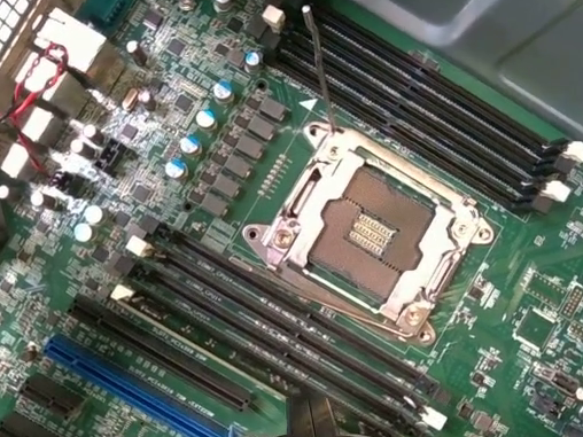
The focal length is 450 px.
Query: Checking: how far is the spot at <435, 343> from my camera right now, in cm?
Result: That's 21.4 cm.
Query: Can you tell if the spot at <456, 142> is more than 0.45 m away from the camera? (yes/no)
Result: No
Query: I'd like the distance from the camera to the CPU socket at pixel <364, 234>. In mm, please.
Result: Looks like 215 mm.
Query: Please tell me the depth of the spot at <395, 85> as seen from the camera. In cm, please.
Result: Estimated at 21.4 cm.
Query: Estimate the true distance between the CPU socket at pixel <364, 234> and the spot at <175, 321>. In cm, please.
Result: Just about 9.7 cm.
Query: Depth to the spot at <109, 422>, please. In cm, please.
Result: The spot at <109, 422> sits about 20.0 cm away.
